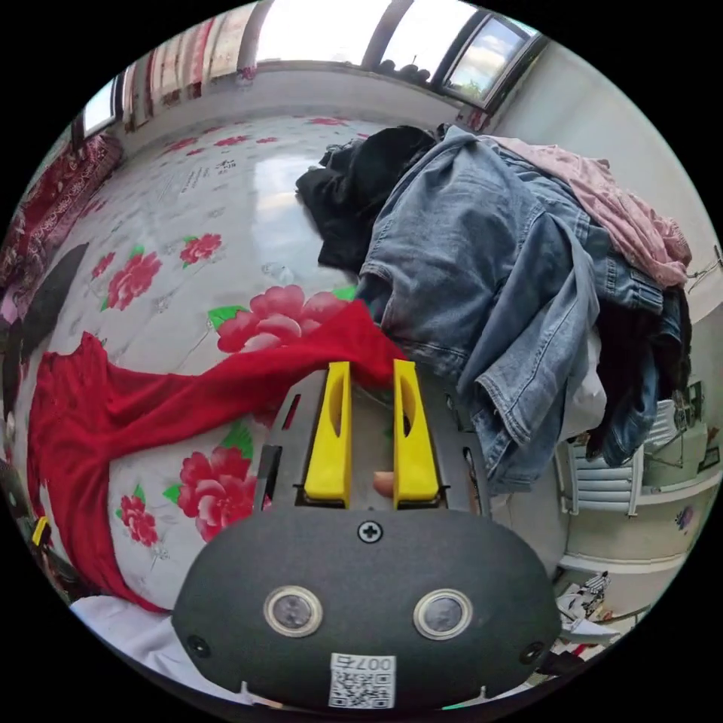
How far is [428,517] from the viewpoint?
1.80 inches

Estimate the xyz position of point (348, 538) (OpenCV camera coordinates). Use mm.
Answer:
(-3, 42, 42)

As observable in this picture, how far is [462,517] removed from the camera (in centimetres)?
4.4

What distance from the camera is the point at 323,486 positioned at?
6.0 cm

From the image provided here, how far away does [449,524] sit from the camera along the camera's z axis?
0.141 feet

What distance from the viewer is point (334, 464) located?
0.218 ft

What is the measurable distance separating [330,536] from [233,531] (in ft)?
0.092

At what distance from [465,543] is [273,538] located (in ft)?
0.161

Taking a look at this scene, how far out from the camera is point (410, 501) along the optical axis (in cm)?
5.8

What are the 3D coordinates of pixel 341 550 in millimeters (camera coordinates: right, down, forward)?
(-5, 44, 39)

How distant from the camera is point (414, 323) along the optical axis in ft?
0.550

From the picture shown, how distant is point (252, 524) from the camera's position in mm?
43

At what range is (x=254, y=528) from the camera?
42 millimetres

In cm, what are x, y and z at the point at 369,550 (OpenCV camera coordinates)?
(0.2, 4.4, 4.0)
